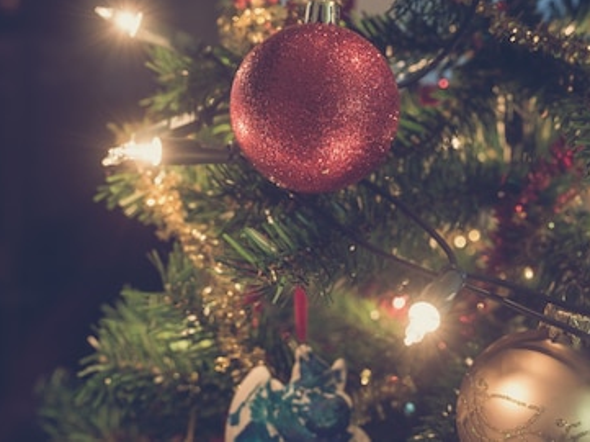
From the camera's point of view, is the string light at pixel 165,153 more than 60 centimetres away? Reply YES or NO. NO
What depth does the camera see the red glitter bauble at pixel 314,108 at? Around 42 centimetres
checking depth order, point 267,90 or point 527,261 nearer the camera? Point 267,90
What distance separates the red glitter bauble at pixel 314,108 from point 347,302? Around 18 centimetres
